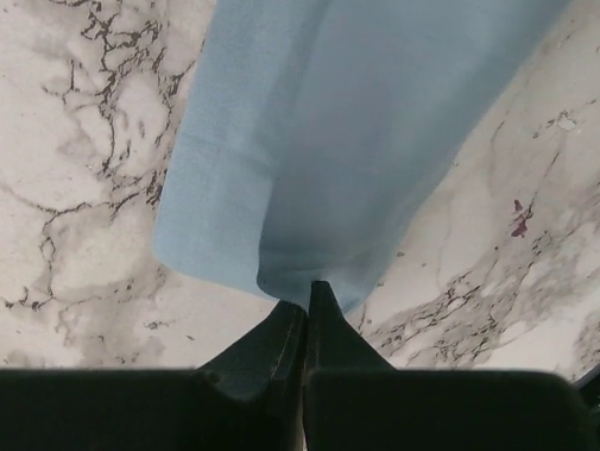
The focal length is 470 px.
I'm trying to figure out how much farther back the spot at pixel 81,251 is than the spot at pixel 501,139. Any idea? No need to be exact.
36 mm.
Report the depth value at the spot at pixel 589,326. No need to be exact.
168 mm.
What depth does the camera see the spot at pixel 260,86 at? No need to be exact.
126 mm.
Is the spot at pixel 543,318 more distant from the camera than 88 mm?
Yes.
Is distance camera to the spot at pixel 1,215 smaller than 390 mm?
Yes.
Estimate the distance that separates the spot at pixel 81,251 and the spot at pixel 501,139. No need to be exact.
140 mm.
